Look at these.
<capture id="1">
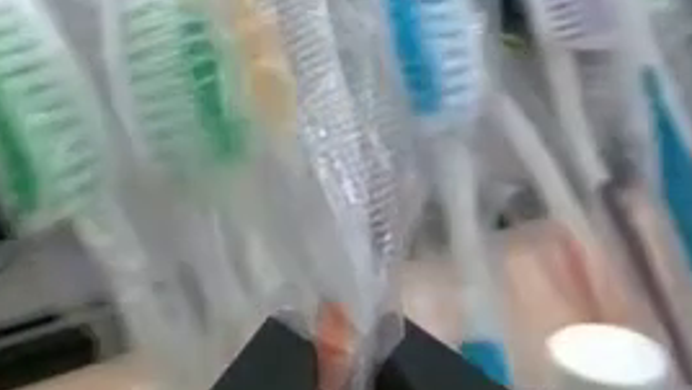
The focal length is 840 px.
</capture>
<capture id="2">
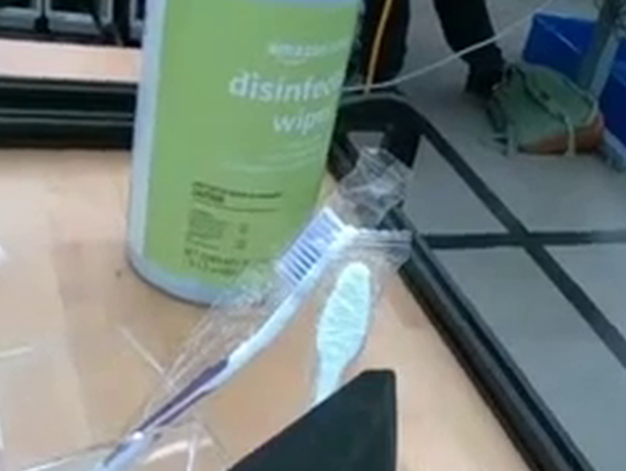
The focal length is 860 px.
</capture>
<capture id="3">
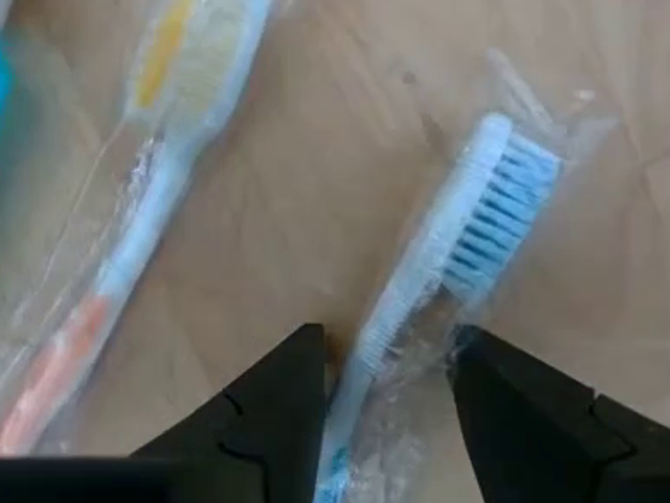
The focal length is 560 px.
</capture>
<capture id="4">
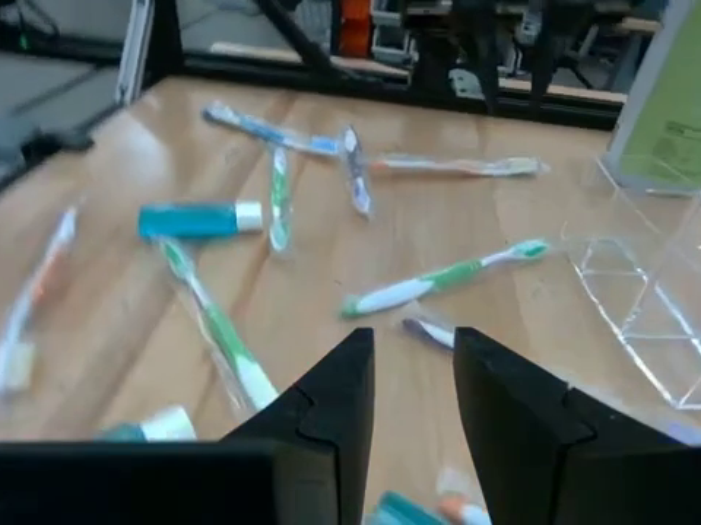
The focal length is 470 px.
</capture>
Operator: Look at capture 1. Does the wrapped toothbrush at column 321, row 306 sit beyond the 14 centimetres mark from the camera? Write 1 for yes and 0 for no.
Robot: 0
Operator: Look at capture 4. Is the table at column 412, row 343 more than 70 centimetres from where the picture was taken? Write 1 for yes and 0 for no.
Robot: 0
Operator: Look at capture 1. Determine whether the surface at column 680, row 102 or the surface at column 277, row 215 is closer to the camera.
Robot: the surface at column 277, row 215
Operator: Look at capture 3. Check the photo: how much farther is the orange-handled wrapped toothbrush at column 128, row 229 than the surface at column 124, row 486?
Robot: around 7.1 centimetres
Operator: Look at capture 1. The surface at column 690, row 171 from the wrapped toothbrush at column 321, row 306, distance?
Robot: around 13.8 centimetres
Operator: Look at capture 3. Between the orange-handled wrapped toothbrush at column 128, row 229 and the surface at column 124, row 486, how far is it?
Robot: around 7.8 centimetres
